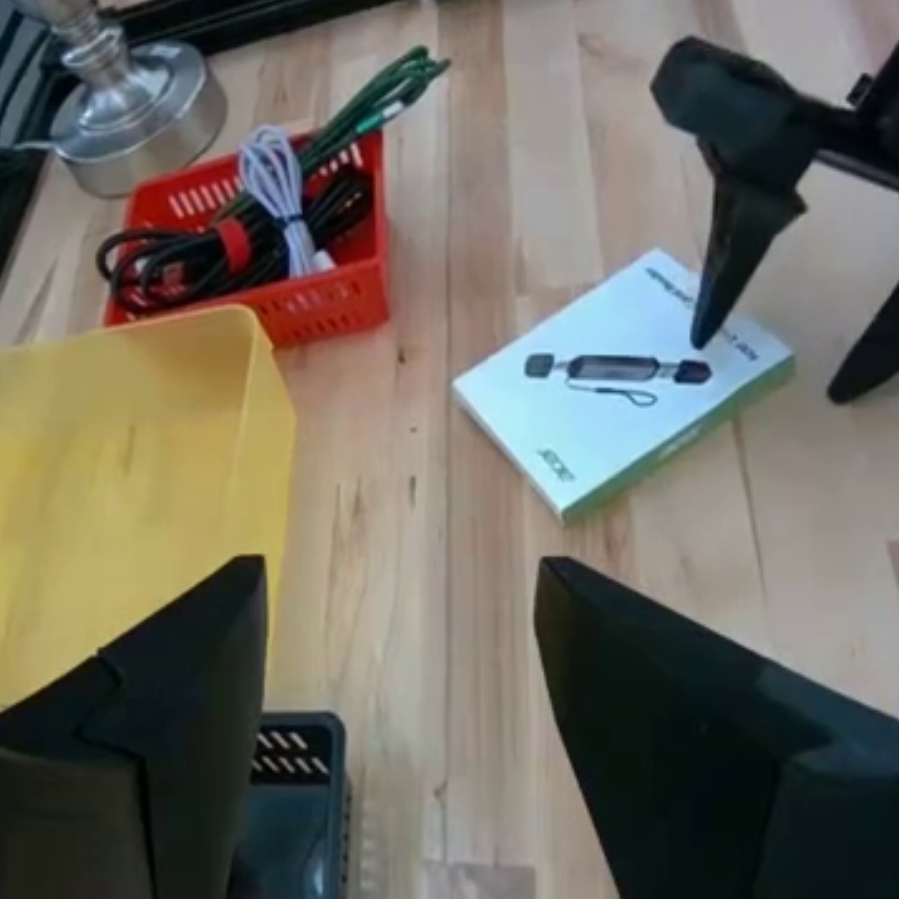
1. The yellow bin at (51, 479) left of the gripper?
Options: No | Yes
Yes
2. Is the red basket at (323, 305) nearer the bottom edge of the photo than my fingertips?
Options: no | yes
no
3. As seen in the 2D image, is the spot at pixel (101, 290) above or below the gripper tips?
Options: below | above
above
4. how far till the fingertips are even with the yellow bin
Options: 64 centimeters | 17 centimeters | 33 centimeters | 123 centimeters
33 centimeters
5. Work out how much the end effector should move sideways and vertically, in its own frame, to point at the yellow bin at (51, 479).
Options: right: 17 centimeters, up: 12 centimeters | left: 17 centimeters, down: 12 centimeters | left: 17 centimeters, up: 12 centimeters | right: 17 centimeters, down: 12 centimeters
left: 17 centimeters, down: 12 centimeters
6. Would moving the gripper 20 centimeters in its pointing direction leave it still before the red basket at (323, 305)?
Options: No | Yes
Yes
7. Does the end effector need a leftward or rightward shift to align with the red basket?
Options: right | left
left
